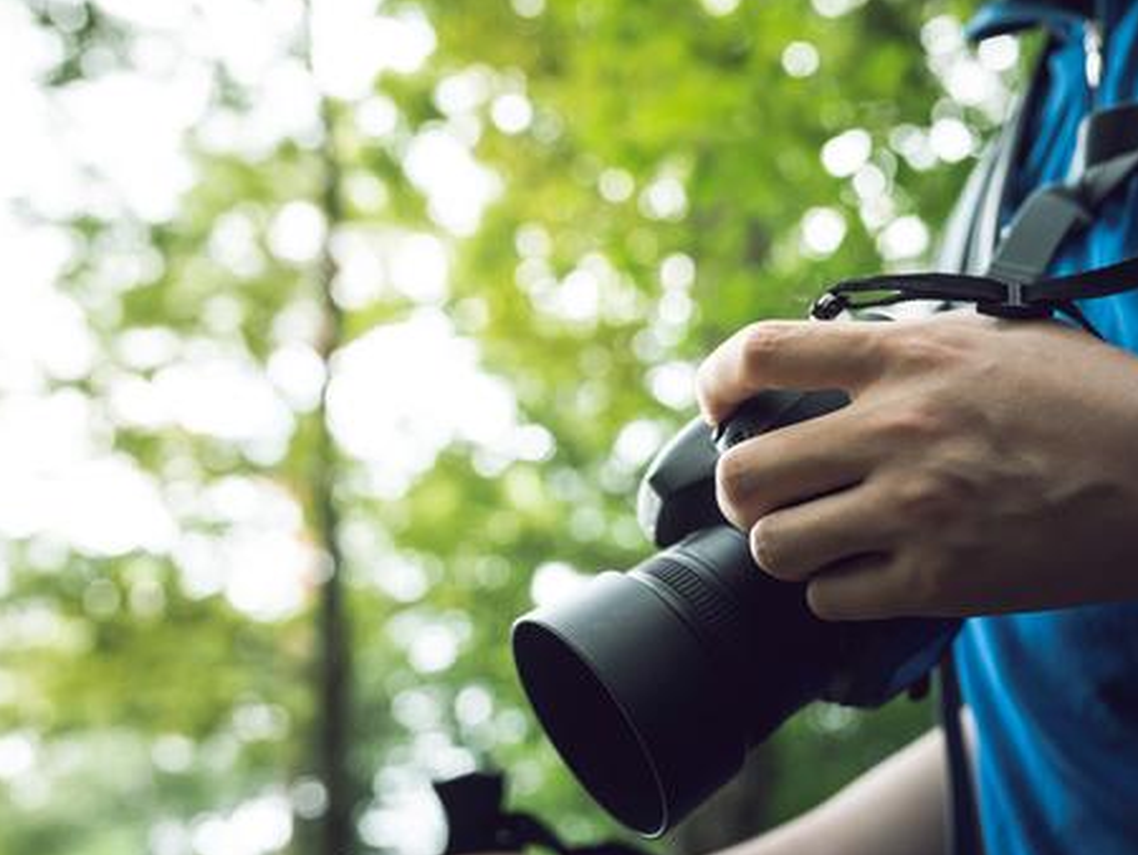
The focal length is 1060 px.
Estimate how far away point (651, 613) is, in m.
0.328
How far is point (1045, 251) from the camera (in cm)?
39.5
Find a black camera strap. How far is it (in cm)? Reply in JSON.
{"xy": [1053, 287], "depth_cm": 29.2}
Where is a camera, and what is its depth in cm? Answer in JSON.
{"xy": [699, 641], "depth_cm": 32.8}
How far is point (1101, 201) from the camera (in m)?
0.399
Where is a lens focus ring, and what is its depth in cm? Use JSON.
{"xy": [701, 605], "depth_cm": 33.5}
